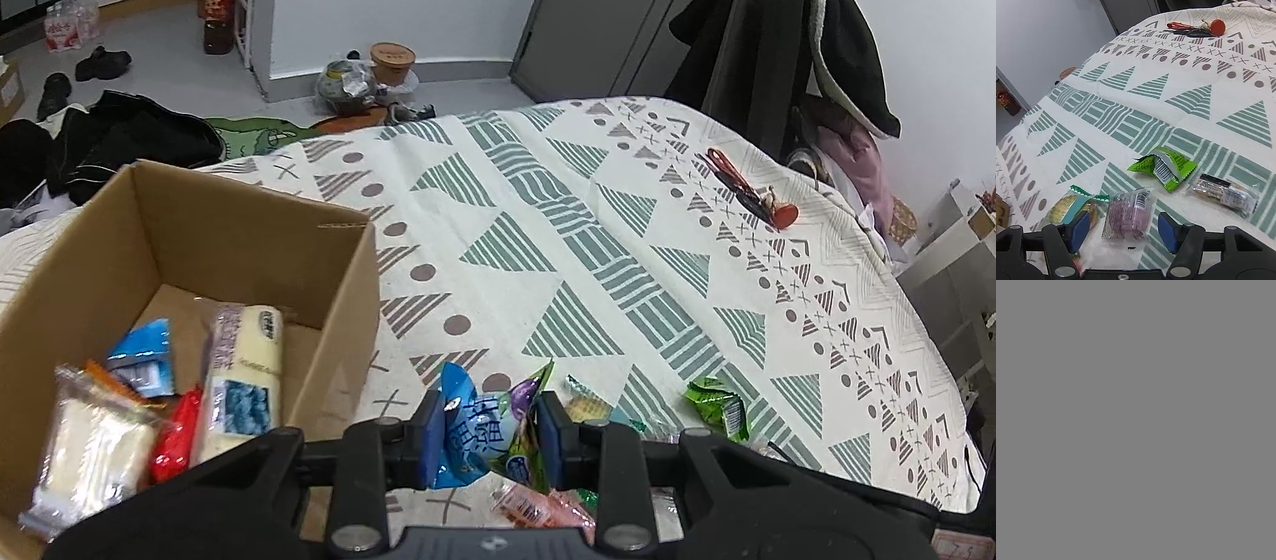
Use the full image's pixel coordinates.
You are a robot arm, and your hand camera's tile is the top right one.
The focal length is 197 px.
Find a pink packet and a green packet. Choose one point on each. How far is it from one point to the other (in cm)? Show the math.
Pink packet: pixel (1128, 214), depth ≈ 17.7 cm
Green packet: pixel (1162, 167), depth ≈ 18.6 cm
Offset across the image ≈ 5.4 cm
Depth offset = 18.6 - 17.7 = 0.9 cm
Straight-line distance = √(offset across the image² + depth offset²) = √(5.4² + 0.9²) = 5.5 cm
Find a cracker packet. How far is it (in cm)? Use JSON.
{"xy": [1070, 207], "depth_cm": 20.5}
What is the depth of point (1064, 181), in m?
0.264
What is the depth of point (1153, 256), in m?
0.162
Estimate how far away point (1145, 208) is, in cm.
18.0
